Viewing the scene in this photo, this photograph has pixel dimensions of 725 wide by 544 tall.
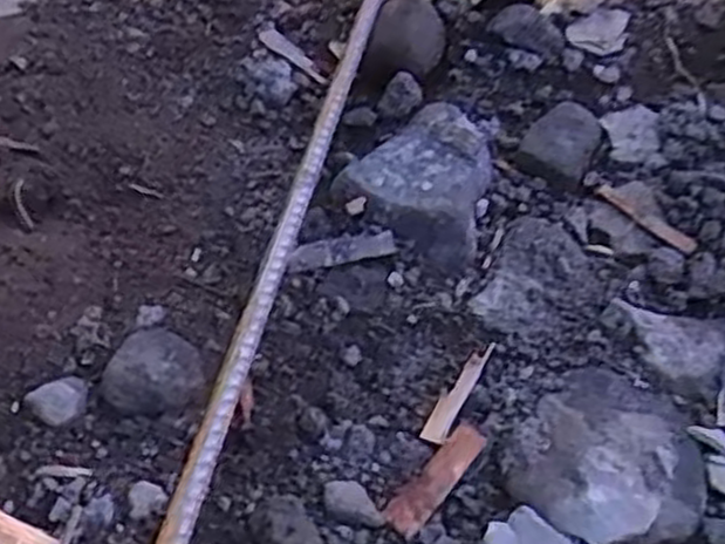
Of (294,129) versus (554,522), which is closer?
(554,522)

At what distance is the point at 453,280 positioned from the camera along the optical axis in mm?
444

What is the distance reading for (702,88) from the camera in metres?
0.508

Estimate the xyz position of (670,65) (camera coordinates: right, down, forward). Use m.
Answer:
(0.172, -0.115, 0.519)

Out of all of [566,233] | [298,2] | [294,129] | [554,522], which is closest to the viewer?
[554,522]

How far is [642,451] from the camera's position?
384 millimetres

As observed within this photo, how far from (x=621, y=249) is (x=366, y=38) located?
0.182m

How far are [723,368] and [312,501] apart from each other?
0.192 m

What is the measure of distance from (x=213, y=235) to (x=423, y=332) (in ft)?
0.387

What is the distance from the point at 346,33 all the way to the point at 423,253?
0.518 ft

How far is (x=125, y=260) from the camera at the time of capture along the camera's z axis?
1.488ft

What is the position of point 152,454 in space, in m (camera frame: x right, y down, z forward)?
(-0.094, 0.081, 0.406)

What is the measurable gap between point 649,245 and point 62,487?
0.975ft

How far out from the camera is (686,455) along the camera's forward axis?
391 mm

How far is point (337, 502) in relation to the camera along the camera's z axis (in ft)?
1.300

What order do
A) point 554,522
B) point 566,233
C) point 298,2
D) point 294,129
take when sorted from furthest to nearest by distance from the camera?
point 298,2 → point 294,129 → point 566,233 → point 554,522

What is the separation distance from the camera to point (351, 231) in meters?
0.459

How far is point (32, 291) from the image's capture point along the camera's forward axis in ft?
1.453

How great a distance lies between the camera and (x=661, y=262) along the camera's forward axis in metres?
0.447

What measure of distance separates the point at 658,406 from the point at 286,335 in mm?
170

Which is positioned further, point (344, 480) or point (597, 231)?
point (597, 231)

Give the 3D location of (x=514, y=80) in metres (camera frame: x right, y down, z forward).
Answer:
(0.084, -0.106, 0.513)

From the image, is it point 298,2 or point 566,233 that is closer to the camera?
point 566,233
